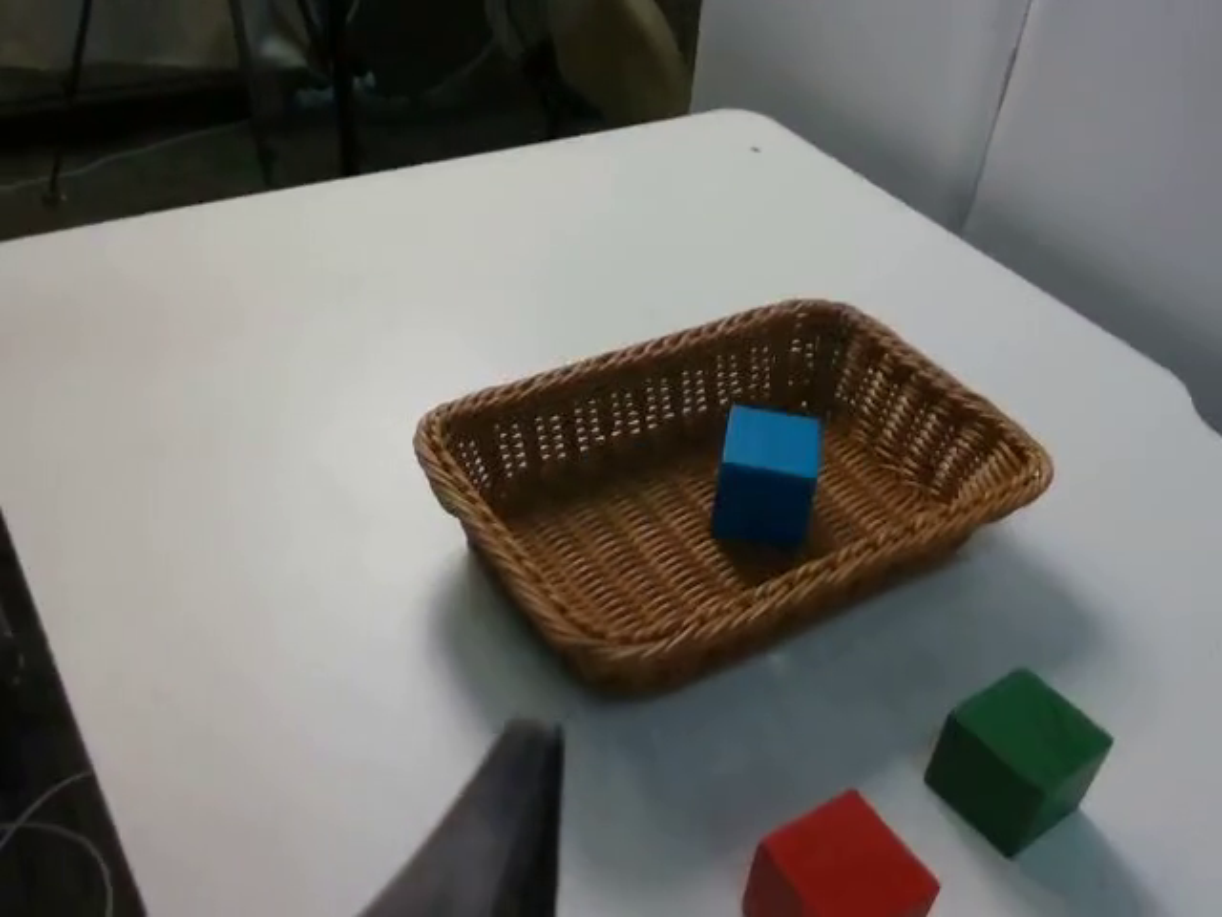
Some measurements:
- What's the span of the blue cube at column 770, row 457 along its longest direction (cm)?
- 6.8cm
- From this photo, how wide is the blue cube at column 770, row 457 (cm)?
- 4.8cm
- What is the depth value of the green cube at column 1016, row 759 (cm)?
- 47.5cm
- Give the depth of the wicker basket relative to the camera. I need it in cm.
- 64.4cm
